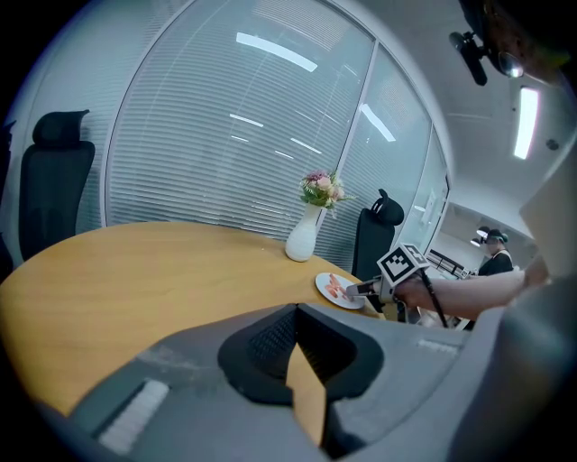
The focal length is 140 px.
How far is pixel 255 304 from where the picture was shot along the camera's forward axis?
0.239 meters

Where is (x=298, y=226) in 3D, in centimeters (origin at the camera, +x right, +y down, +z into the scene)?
(2.8, -2.5, 45.7)

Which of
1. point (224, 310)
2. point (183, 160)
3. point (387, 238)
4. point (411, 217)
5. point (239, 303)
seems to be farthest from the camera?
point (411, 217)

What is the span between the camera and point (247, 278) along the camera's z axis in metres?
0.302

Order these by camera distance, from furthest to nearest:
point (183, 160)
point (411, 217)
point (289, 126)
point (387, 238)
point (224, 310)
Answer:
point (411, 217) > point (387, 238) > point (289, 126) > point (183, 160) > point (224, 310)

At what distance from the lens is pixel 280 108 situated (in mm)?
465

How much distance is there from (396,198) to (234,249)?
4.076ft

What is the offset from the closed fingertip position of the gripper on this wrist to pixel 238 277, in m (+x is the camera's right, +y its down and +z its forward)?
(-0.128, 0.049, 0.185)

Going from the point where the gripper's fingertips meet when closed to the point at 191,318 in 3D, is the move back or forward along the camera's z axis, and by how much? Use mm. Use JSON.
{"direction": "forward", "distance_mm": 53}

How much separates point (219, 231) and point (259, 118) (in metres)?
0.490

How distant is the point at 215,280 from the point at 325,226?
652 mm

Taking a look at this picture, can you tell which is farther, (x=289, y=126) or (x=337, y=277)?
(x=289, y=126)

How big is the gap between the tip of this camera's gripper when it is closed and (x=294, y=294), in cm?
21.1

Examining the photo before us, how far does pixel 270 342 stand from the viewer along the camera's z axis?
0.228 feet

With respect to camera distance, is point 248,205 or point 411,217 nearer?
point 248,205

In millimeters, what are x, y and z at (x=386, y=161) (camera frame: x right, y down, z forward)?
(665, -497, 768)

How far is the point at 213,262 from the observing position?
0.311m

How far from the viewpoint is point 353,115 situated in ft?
1.869

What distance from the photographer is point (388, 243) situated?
82.2 cm

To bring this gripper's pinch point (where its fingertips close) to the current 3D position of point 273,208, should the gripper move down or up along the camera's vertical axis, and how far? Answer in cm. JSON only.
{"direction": "up", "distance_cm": 17.0}

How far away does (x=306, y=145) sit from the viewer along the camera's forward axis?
1.877 ft

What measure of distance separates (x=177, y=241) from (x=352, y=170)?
2.825 ft

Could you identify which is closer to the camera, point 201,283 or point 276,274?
point 201,283

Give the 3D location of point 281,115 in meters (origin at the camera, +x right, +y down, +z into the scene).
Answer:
(-0.038, -0.509, 0.481)

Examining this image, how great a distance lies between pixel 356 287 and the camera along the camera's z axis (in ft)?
0.993

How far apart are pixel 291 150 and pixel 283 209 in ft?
0.923

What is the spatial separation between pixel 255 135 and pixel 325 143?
344 millimetres
